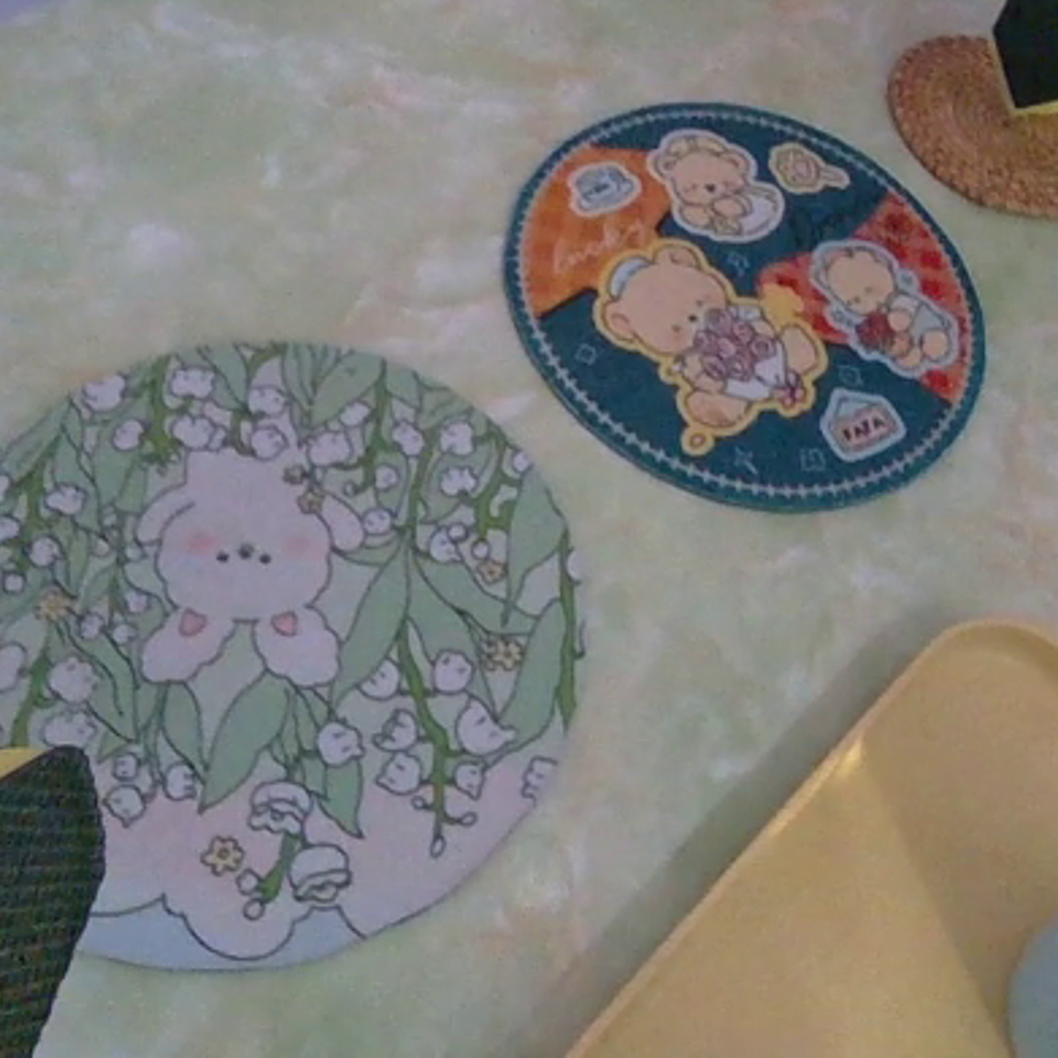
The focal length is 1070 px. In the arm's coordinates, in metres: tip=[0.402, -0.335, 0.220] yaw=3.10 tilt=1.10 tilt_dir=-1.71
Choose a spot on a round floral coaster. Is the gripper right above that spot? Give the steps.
Round floral coaster: at (266, 577)
Going straight down, the gripper lands at: (449, 968)
Offset right in the image ~ -0.061 m
Offset up in the image ~ 0.096 m
Image right, in the arm's axes = (cos(yaw), sin(yaw)) = (cos(3.10), sin(3.10)) = (-0.999, 0.042)
Image up, in the arm's axes = (-sin(yaw), cos(yaw)) = (-0.042, -0.999)
Move = offset right * image right + offset up * image up = -0.061 * (-0.999, 0.042) + 0.096 * (-0.042, -0.999) = (0.057, -0.098) m
New position = tip + move = (0.402, -0.335) + (0.057, -0.098) = (0.459, -0.433) m
Distance to move = sqrt(0.057**2 + (-0.098)**2) = 0.113 m
Lined up (within 0.02 m)? 0.113 >= 0.02, so no
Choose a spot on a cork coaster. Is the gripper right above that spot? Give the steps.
Cork coaster: at (1048, 166)
Going straight down, the gripper lands at: (449, 968)
Offset right in the image ~ 0.227 m
Offset up in the image ~ 0.316 m
Image right, in the arm's axes = (cos(yaw), sin(yaw)) = (cos(3.10), sin(3.10)) = (-0.999, 0.042)
Image up, in the arm's axes = (-sin(yaw), cos(yaw)) = (-0.042, -0.999)
Move = offset right * image right + offset up * image up = 0.227 * (-0.999, 0.042) + 0.316 * (-0.042, -0.999) = (-0.240, -0.306) m
New position = tip + move = (0.402, -0.335) + (-0.240, -0.306) = (0.162, -0.641) m
Distance to move = sqrt((-0.240)**2 + (-0.306)**2) = 0.389 m
Lined up (within 0.02 m)? 0.389 >= 0.02, so no
